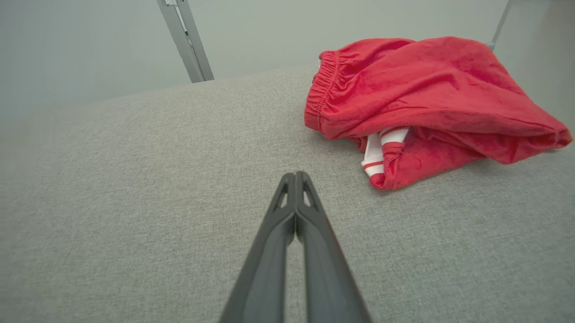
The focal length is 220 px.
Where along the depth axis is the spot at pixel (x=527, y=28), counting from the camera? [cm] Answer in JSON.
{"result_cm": 68.7}
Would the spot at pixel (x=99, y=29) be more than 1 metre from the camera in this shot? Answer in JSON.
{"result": false}
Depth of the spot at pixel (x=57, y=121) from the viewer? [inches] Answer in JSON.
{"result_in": 14.1}
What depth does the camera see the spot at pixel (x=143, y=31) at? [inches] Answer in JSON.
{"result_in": 23.8}
